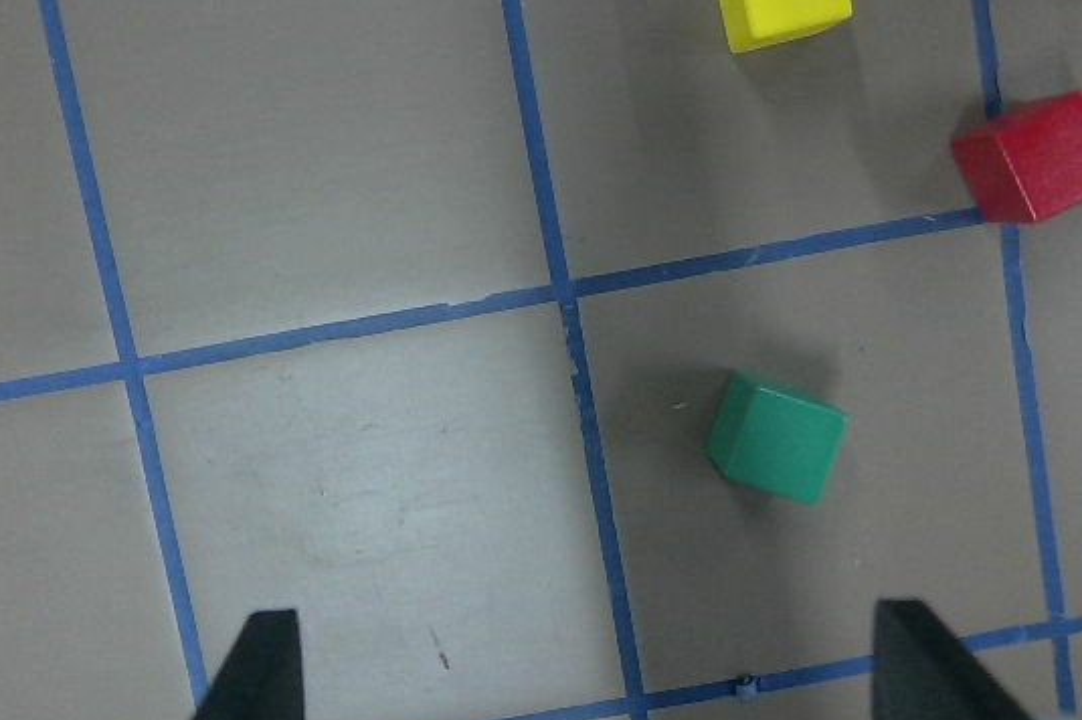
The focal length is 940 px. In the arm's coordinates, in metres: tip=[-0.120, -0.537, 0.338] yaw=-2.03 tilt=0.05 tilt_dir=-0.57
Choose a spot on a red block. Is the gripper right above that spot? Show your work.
Red block: pixel (1038, 158)
Where the gripper would land: (531, 356)
Gap right in the picture ≈ 0.245 m
Gap up in the picture ≈ 0.099 m
Picture right, in the arm's axes = (cos(yaw), sin(yaw)) = (cos(-2.03), sin(-2.03)) = (-0.443, -0.896)
Picture up, in the arm's axes = (-sin(yaw), cos(yaw)) = (0.896, -0.443)
Move = gap right × picture right + gap up × picture up = 0.245 × (-0.443, -0.896) + 0.099 × (0.896, -0.443) = (-0.020, -0.263) m
Goal = tip + move = (-0.120, -0.537) + (-0.020, -0.263) = (-0.140, -0.800) m
Distance to move = √((-0.020)² + (-0.263)²) = 0.264 m
Lined up (within 0.02 m)? 0.264 ≥ 0.02, so no
